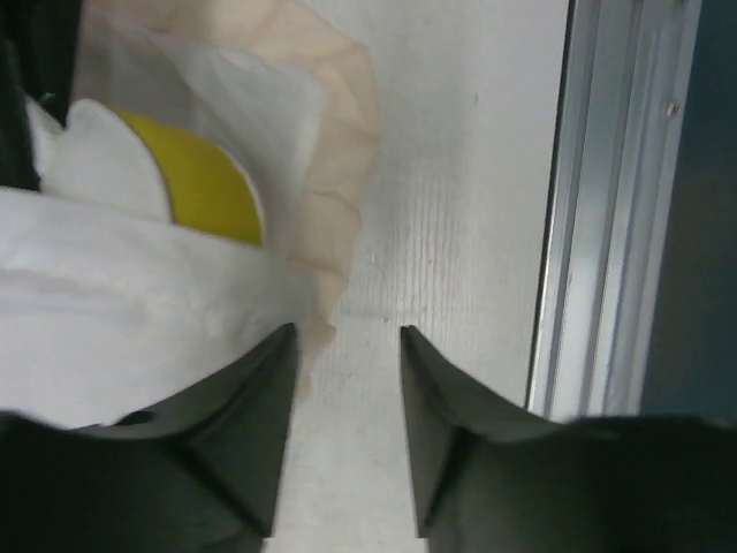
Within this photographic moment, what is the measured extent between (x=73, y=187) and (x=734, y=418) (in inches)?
17.89

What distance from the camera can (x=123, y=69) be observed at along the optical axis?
253 mm

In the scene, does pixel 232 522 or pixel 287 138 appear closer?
pixel 232 522

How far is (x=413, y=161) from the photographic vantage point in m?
0.292

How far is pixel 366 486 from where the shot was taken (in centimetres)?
32.3

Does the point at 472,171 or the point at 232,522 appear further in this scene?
the point at 472,171

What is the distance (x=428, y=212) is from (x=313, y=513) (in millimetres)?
226

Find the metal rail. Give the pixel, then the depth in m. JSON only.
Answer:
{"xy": [609, 209], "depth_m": 0.311}

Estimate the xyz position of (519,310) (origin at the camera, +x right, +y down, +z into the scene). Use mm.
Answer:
(107, 20, 315)

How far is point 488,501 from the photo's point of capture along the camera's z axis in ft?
0.176

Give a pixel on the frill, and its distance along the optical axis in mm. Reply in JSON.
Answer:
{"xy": [340, 173], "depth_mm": 288}

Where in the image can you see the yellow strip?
(207,184)

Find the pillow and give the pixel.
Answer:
(103, 311)

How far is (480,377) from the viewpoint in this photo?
320mm

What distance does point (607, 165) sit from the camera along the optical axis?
306mm

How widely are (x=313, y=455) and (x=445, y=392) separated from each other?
252mm

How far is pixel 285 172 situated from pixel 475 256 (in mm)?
136

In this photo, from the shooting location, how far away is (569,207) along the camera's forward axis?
1.011 feet

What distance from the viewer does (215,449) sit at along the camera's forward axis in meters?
0.068

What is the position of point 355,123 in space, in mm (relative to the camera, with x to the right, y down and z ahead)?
(-7, -99, 284)
